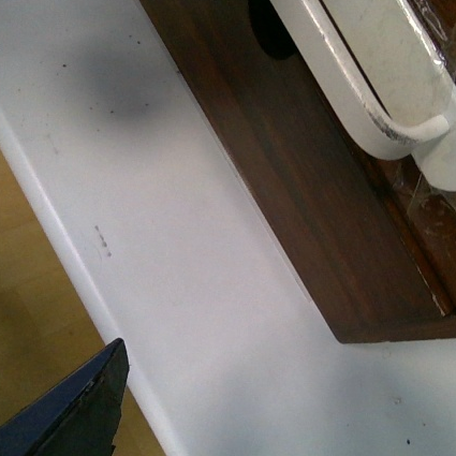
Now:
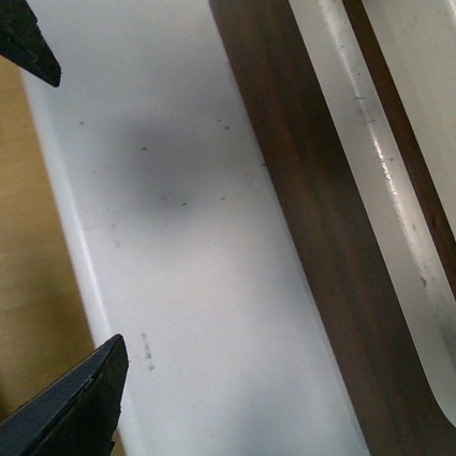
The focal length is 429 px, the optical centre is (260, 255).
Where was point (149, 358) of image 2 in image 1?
[105, 247]
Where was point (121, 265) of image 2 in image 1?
[63, 169]
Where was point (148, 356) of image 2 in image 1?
[104, 245]
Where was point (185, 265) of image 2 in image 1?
[123, 164]
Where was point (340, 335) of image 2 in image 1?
[271, 200]
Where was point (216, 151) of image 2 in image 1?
[132, 63]
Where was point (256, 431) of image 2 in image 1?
[214, 297]
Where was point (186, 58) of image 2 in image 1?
out of view
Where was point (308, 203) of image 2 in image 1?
[222, 86]
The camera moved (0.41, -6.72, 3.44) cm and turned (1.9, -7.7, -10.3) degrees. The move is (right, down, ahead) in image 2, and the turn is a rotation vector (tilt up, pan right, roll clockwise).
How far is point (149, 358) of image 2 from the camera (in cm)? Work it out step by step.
Match in image 1: (105, 247)
Lens distortion: small
With the camera's turn undone = (105, 247) rotated by (-1.9, 7.7, 10.3) degrees = (170, 240)
Shift in y = 240 - 358 = -118 px
Pixels from centre = 240 - 255 = -15 px
Depth = (focal length * move down - pixels from centre * move ahead) / shift = (429 * (-6.72) - (-15) * 3.44) / (-118) = (-2882.88 - (-51.6)) / (-118) = -2831.28 / (-118) = 24.0 cm
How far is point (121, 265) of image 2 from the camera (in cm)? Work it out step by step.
Match in image 1: (63, 169)
Lens distortion: small
With the camera's turn undone = (63, 169) rotated by (-1.9, 7.7, 10.3) degrees = (146, 160)
Shift in y = 160 - 265 = -105 px
Pixels from centre = 160 - 255 = -95 px
Depth = (focal length * move down - pixels from centre * move ahead) / shift = (429 * (-6.72) - (-95) * 3.44) / (-105) = (-2882.88 - (-326.8)) / (-105) = -2556.08 / (-105) = 24.3 cm
